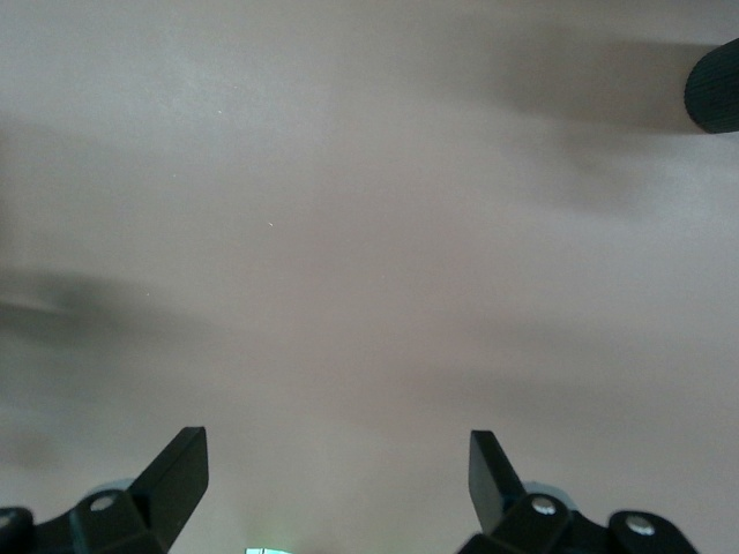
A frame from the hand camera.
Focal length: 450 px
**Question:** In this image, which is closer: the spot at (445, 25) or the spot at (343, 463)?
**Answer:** spot at (445, 25)

